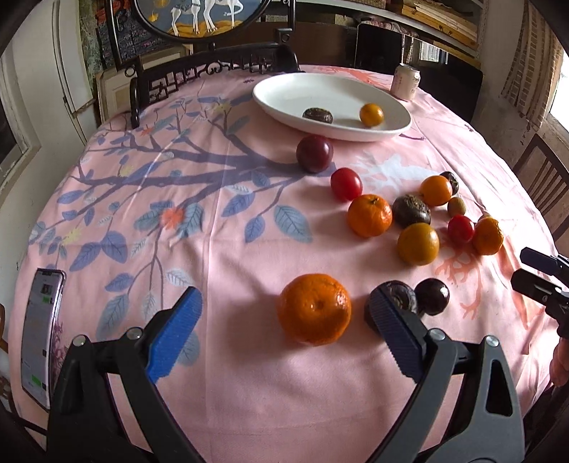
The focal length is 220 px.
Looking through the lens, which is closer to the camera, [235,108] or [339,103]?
[235,108]

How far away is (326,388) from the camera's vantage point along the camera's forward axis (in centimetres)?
11.5

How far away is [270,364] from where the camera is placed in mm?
124

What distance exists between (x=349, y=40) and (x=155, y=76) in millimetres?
1021

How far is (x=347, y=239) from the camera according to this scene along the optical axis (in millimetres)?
183

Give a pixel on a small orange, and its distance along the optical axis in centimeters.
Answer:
(371, 114), 27.1 centimeters

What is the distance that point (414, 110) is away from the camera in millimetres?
368

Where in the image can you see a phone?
[41, 333]

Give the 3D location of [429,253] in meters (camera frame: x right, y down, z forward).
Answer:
(0.114, 0.018, 0.148)

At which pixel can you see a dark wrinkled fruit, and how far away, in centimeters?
(318, 115), 25.5 centimeters

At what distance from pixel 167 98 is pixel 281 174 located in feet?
1.21

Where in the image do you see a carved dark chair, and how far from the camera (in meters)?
[212, 70], 0.374 meters

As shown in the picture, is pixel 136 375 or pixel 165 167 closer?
pixel 136 375

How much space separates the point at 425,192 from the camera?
0.20m

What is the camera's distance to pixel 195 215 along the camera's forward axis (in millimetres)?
192

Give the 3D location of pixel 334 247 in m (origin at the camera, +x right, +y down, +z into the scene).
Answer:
(0.040, 0.013, 0.178)

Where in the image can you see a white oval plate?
(285, 94)

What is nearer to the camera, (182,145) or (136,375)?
(136,375)

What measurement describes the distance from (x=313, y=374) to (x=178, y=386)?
0.299 ft

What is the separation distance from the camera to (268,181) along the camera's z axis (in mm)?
218

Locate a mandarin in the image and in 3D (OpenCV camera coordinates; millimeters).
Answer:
(314,308), at (16, 43, 117)

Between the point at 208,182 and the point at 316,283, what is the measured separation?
15.6 centimetres

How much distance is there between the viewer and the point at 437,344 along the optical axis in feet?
0.20
